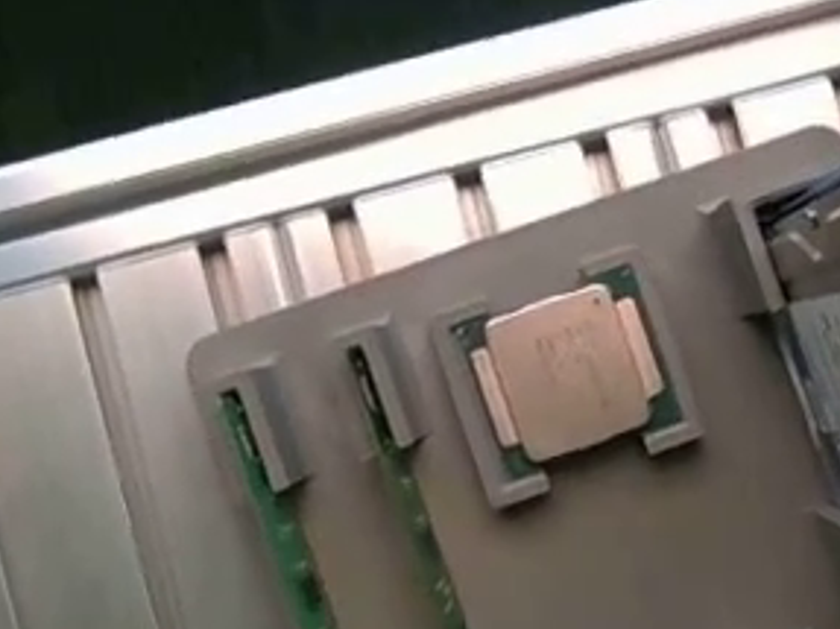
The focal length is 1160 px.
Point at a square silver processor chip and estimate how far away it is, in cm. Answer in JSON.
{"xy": [572, 378], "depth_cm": 32.7}
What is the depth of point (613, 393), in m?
0.328
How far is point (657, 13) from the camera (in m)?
0.356
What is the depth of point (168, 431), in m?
0.344
